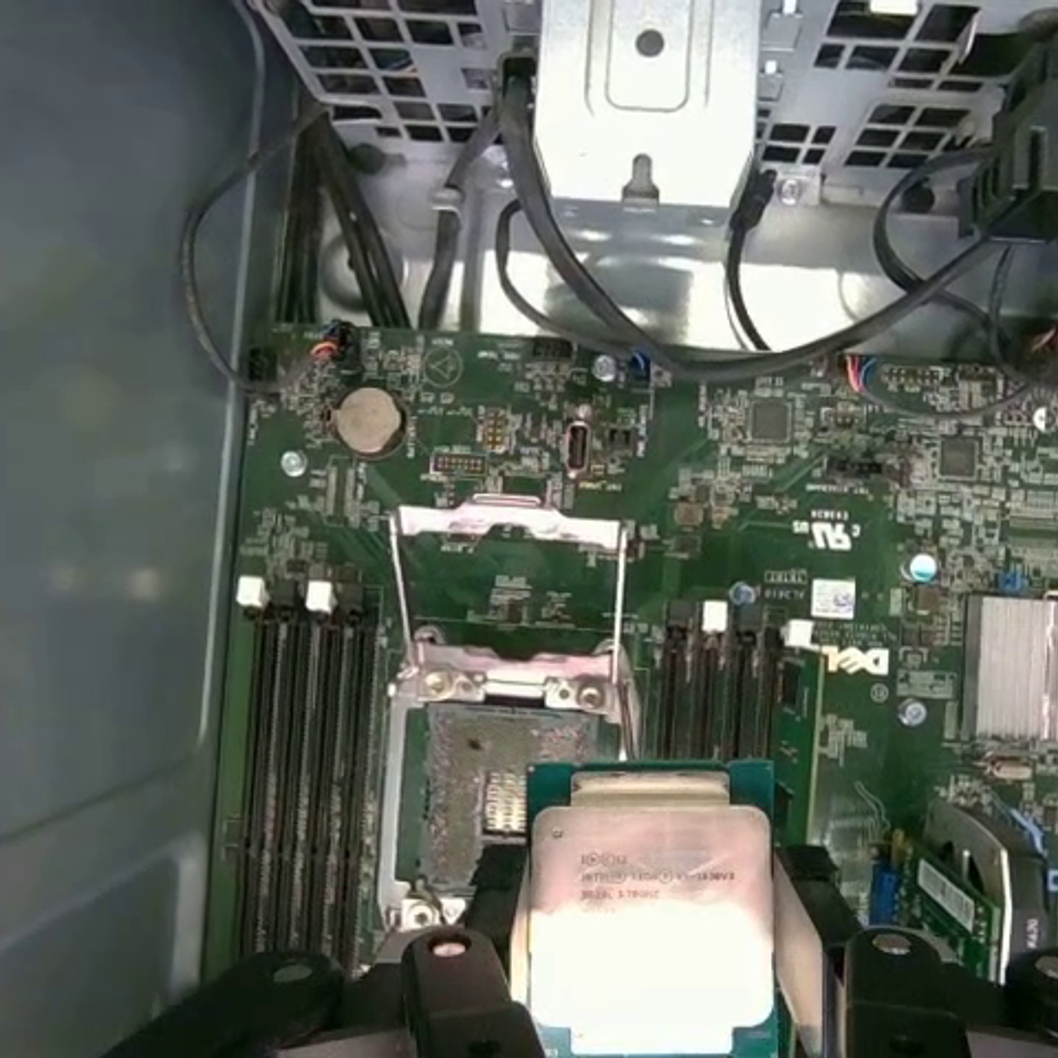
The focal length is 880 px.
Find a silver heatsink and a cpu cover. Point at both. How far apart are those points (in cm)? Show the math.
Silver heatsink: at (1048, 668), depth: about 25.4 cm
Cpu cover: at (512, 679), depth: about 26.2 cm
Difference in the image plane: about 15.7 cm
Depth difference = 26.2 - 25.4 = 0.8 cm
Distance = sqrt(difference in the image plane^2 + depth difference^2) = sqrt(15.7^2 + 0.8^2) = 15.7 cm
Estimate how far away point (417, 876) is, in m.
0.26
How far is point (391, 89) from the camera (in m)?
0.25
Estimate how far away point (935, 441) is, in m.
0.27
